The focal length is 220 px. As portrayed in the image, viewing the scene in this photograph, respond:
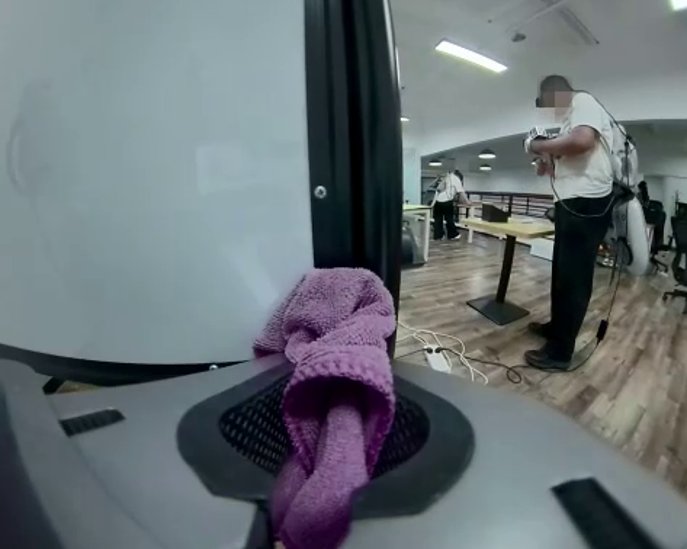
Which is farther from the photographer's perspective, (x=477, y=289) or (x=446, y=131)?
(x=446, y=131)

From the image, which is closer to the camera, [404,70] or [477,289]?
[477,289]

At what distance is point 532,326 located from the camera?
138.1cm

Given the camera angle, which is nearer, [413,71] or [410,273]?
[410,273]

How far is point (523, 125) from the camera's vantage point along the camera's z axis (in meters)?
2.778

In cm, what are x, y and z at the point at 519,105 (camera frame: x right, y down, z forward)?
(317.4, -286.3, 261.0)

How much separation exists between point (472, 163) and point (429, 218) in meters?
3.141

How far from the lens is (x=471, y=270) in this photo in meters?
2.547

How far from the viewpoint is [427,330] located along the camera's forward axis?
1534 millimetres

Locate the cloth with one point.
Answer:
(339, 362)

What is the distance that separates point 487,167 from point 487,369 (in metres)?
4.926

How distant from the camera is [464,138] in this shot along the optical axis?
150.58 inches

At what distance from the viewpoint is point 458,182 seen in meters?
3.416

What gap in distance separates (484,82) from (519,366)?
4739 mm

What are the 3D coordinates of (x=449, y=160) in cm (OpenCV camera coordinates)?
(264.3, -273.5, 467.4)

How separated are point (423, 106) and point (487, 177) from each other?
7.236 feet

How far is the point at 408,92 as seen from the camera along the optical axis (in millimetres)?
3976

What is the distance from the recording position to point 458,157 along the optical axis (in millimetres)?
4486
